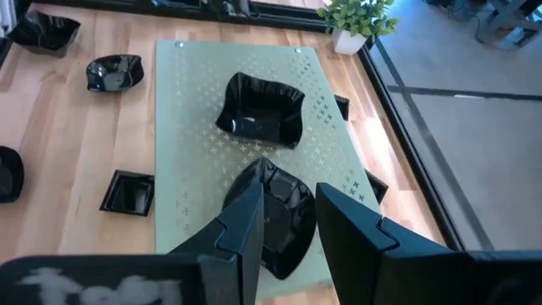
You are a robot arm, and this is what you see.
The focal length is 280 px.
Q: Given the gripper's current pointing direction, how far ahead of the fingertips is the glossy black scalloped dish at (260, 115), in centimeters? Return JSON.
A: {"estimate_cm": 22.8}
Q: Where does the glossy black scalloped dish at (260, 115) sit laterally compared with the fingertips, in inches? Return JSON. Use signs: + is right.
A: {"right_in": -0.8}
